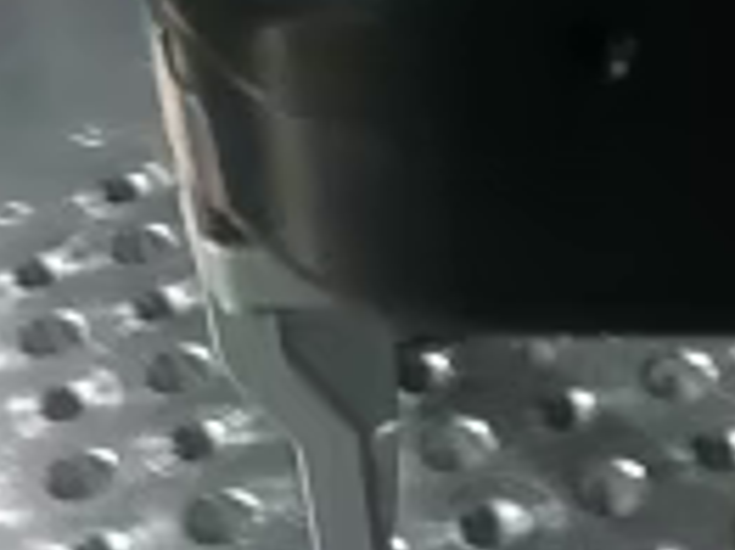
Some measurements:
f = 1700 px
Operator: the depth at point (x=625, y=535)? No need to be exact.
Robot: 18 cm.
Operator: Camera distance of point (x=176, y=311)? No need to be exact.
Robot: 23 cm.
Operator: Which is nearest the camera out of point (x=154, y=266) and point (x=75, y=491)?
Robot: Point (x=75, y=491).
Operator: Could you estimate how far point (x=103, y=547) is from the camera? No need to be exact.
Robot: 20 cm.
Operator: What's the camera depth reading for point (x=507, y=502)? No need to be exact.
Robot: 19 cm.
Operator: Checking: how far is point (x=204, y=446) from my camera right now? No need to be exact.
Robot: 21 cm.
